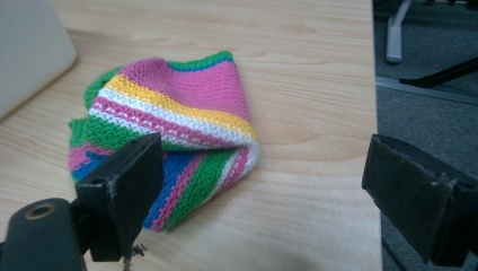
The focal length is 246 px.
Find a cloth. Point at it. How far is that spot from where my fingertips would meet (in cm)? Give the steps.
Where the fingertips would meet: pixel (258, 149), depth ≈ 11.2 cm
Cloth: pixel (171, 129), depth ≈ 13.5 cm
Forward = object depth - fingertip depth = 13.5 - 11.2 = 2.3 cm
Right of the fingertips ≈ -4.6 cm
Down from the fingertips ≈ -1.0 cm
Distance = √(forward² + right² + down²) = √(2.3² + (-4.6)² + (-1.0)²) = 5.2 cm
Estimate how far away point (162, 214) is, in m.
0.13
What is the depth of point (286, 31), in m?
0.29
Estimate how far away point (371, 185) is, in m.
0.09
